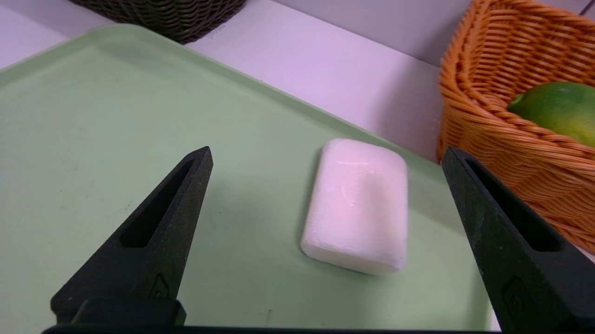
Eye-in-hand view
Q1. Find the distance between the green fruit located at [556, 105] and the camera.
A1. 20.6 cm or so.

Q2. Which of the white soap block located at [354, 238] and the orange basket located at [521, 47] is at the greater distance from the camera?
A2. The orange basket is the more distant one.

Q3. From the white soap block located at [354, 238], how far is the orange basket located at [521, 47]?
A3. Roughly 25.1 cm in a straight line.

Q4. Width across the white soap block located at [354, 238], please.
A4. My estimate is 5.8 cm.

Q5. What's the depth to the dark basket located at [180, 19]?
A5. It's about 27.7 cm away.

